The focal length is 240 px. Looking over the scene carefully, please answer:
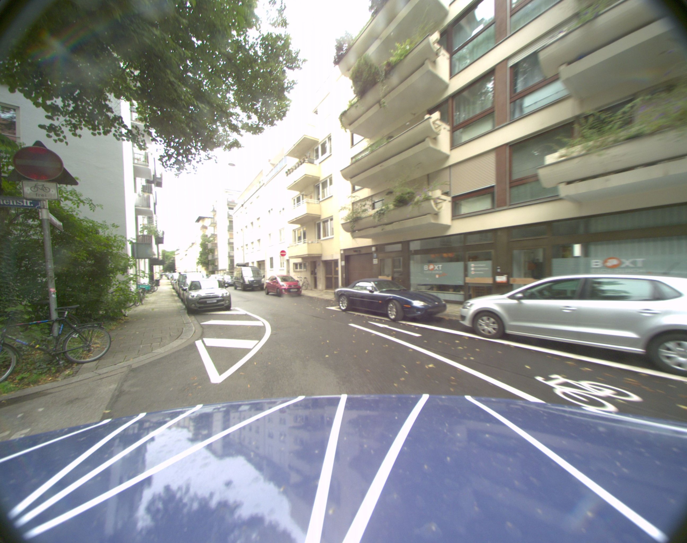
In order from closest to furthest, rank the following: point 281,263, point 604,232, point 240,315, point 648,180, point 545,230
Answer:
point 648,180 < point 604,232 < point 545,230 < point 240,315 < point 281,263

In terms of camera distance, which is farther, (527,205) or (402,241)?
(402,241)

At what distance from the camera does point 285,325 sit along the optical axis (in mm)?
7609

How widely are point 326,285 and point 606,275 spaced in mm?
14379

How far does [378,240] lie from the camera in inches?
507

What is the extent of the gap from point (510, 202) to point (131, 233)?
18126 mm

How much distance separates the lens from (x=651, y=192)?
518cm

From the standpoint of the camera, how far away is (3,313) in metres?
4.09

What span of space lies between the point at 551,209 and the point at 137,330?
41.6 ft

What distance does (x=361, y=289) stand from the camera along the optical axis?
29.6ft

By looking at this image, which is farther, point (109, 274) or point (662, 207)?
point (109, 274)

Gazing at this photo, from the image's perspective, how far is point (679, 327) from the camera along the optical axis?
3303mm

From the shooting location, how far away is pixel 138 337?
6.42m

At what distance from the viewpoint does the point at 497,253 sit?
8.29 meters

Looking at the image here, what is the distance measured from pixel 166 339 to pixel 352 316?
220 inches

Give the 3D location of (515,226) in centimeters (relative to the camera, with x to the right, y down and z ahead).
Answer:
(550, -154, 775)

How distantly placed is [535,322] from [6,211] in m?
9.21

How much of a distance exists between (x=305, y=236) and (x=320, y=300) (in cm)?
838

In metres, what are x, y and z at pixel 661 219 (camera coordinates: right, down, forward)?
(7.36, -1.26, 5.60)

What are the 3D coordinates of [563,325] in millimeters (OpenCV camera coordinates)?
(3797, 886, 4198)

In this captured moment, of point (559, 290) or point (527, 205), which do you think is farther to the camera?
point (527, 205)

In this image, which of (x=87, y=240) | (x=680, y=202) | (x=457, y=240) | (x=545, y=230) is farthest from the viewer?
(x=457, y=240)

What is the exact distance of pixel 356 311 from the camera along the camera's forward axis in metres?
8.68
